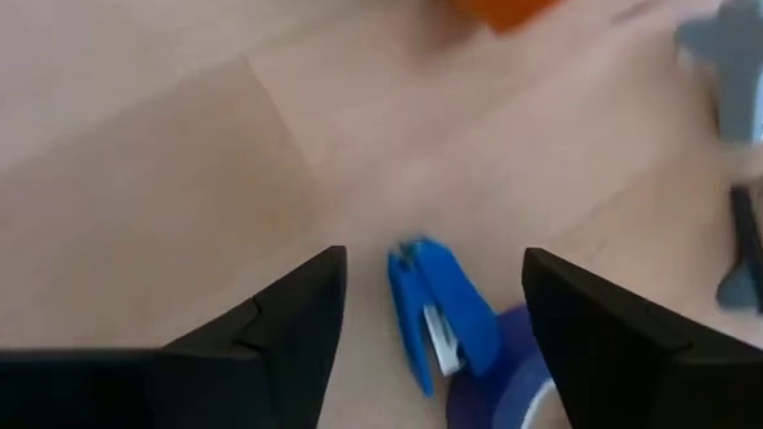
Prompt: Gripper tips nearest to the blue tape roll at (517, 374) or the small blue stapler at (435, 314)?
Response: the small blue stapler

